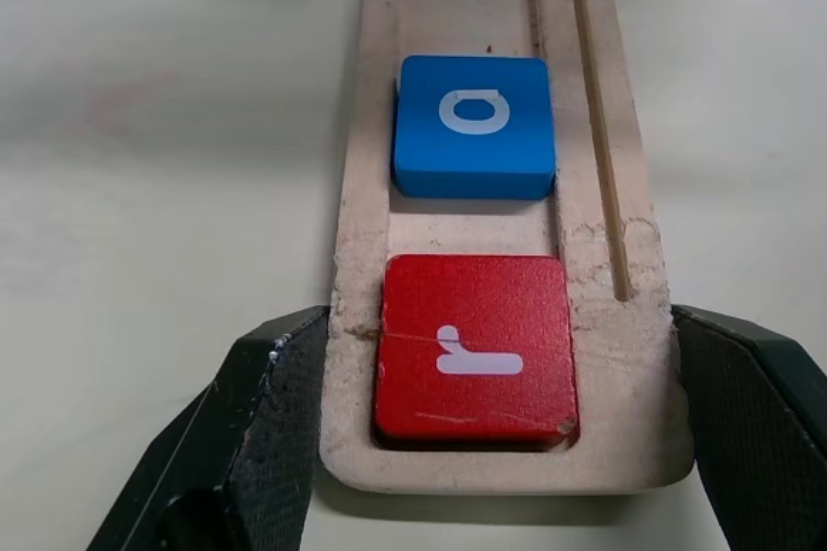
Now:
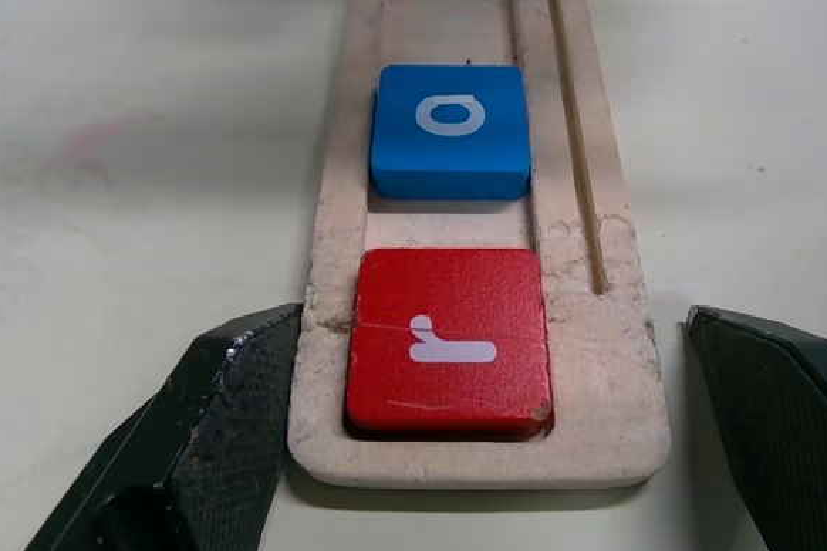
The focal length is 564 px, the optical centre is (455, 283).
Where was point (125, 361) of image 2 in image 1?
[155, 334]
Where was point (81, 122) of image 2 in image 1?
[96, 87]
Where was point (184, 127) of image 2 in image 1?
[202, 95]
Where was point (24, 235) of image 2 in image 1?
[45, 203]
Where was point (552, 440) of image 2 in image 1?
moved
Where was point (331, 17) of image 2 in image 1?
out of view
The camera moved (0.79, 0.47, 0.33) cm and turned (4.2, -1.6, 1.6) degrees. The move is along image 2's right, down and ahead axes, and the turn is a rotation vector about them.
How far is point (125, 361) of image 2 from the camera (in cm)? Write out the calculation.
Match in image 1: (155, 334)
Lens distortion: small
Corrected for the turn = (155, 334) rotated by (-4.2, 1.6, -1.6) degrees = (174, 383)
Shift in x = 174 - 125 = 49 px
Pixels from centre = 174 - 455 = -281 px
Depth = (focal length · move right - pixels from centre · move ahead) / shift = (564 · 0.79 - (-281) · 0.33) / 49 = (445.56 - (-92.73)) / 49 = 538.29 / 49 = 11.0 cm
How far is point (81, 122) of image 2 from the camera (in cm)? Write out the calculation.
Match in image 1: (96, 87)
Lens distortion: too large to triangulate
Depth by eye ≈ 14.0 cm
